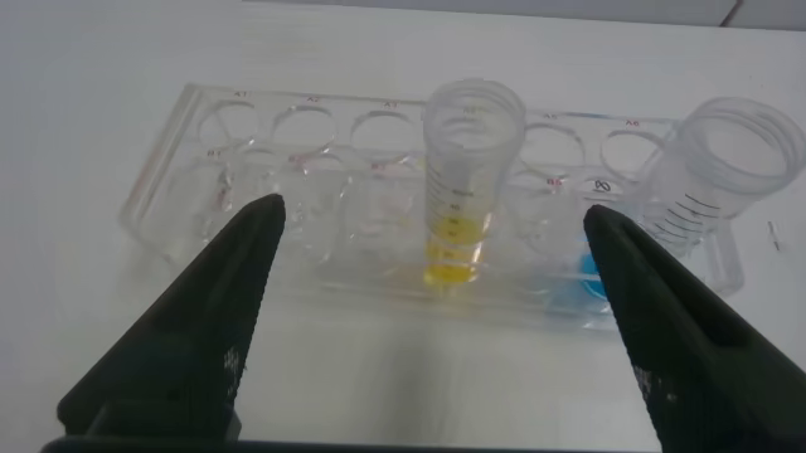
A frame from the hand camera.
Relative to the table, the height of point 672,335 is 12.9 centimetres.
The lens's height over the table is 20.7 centimetres.
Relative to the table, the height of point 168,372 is 14.0 centimetres.
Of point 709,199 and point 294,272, point 709,199 is higher.
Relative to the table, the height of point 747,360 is 13.5 centimetres.
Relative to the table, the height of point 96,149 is 0.0 centimetres.
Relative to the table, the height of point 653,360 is 12.0 centimetres.
